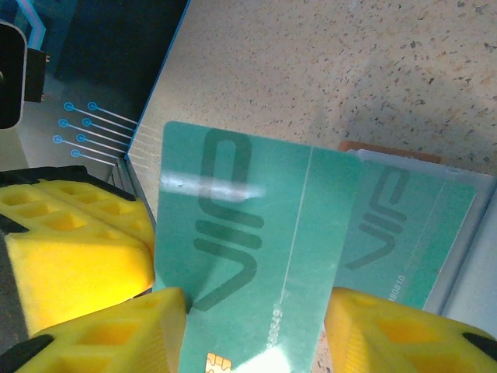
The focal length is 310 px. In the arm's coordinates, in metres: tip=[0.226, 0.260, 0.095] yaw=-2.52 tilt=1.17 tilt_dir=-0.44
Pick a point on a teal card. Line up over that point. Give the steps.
Teal card: at (408, 215)
Where the gripper would land: (254, 302)
Offset right in the image ≈ 0.024 m
Offset up in the image ≈ 0.040 m
Image right, in the arm's axes = (cos(yaw), sin(yaw)) = (cos(-2.52), sin(-2.52)) = (-0.813, -0.582)
Image up, in the arm's axes = (-sin(yaw), cos(yaw)) = (0.582, -0.813)
Move = offset right * image right + offset up * image up = 0.024 * (-0.813, -0.582) + 0.040 * (0.582, -0.813) = (0.004, -0.046) m
New position = tip + move = (0.226, 0.260) + (0.004, -0.046) = (0.230, 0.214) m
Length of the move = sqrt(0.004^2 + (-0.046)^2) = 0.046 m
Already lined up (within 0.02 m)? 0.046 >= 0.02, so no
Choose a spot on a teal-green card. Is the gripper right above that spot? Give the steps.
Teal-green card: at (256, 209)
Where the gripper would land: (254, 302)
Offset right in the image ≈ 0.019 m
Offset up in the image ≈ 0.021 m
Image right, in the arm's axes = (cos(yaw), sin(yaw)) = (cos(-2.52), sin(-2.52)) = (-0.813, -0.582)
Image up, in the arm's axes = (-sin(yaw), cos(yaw)) = (0.582, -0.813)
Move = offset right * image right + offset up * image up = 0.019 * (-0.813, -0.582) + 0.021 * (0.582, -0.813) = (-0.003, -0.028) m
New position = tip + move = (0.226, 0.260) + (-0.003, -0.028) = (0.223, 0.232) m
Length of the move = sqrt((-0.003)^2 + (-0.028)^2) = 0.028 m
Lined up (within 0.02 m)? 0.028 >= 0.02, so no
